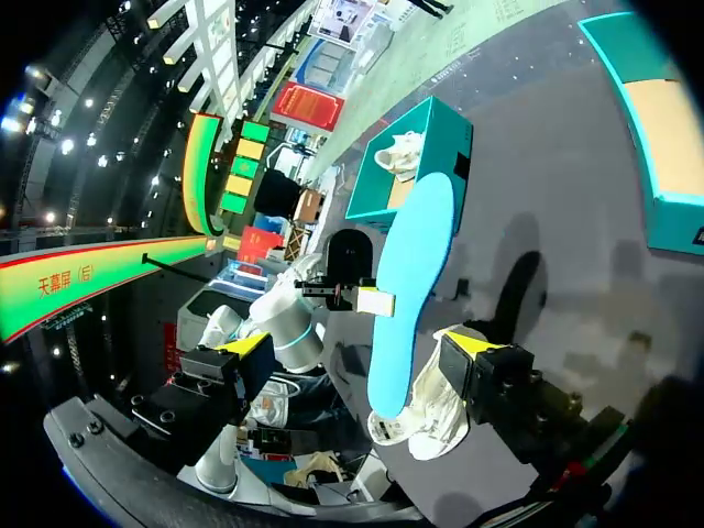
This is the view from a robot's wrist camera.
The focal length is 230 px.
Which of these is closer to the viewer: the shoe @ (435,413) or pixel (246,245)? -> The shoe @ (435,413).
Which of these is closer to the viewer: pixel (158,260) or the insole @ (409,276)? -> The insole @ (409,276).
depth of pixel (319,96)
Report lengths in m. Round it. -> 6.29 meters.
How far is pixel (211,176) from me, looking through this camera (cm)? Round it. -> 638 centimeters.
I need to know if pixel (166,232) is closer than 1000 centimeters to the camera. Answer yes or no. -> Yes.
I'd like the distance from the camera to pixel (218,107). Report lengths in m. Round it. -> 5.60 meters.
